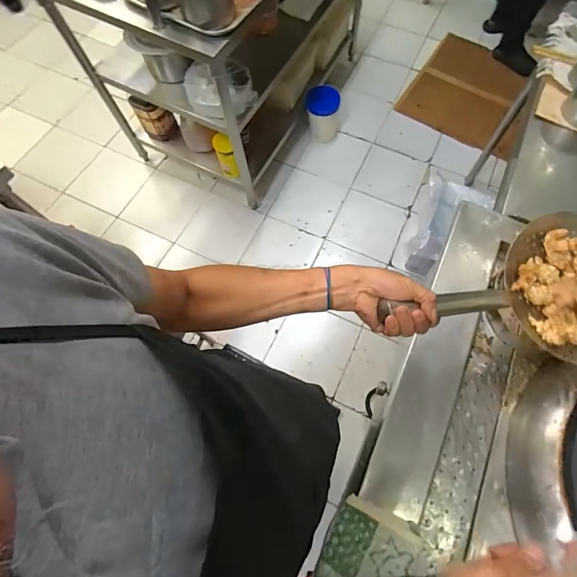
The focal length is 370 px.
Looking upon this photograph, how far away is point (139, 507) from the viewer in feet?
0.794

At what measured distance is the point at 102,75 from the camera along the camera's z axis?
1277mm

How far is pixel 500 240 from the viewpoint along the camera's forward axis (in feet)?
2.366

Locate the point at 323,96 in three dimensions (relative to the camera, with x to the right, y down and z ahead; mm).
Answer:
(158, -849, 1544)

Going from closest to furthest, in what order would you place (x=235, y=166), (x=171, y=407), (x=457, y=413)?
(x=171, y=407) → (x=457, y=413) → (x=235, y=166)

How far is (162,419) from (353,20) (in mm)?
1927

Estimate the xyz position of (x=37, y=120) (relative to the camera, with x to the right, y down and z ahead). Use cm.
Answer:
(-120.2, -82.6, 184.1)

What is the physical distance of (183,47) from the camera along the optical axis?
899mm

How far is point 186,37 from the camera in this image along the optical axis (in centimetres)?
90.1

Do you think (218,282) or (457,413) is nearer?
(218,282)

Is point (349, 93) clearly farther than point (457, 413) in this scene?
Yes

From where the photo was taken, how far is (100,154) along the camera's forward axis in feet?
5.799

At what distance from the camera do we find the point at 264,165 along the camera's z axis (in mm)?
1708

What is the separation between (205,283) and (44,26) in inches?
93.63

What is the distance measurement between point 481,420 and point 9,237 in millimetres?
697

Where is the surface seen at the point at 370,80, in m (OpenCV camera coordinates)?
(0.420, -1.066, 1.756)

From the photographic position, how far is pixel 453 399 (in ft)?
2.119

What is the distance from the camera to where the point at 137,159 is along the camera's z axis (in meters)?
1.718

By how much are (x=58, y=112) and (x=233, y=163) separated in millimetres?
1061

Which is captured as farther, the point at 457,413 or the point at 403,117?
the point at 403,117

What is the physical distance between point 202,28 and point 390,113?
1113 mm

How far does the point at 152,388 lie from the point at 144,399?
0.010 m

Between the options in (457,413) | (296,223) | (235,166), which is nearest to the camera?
(457,413)
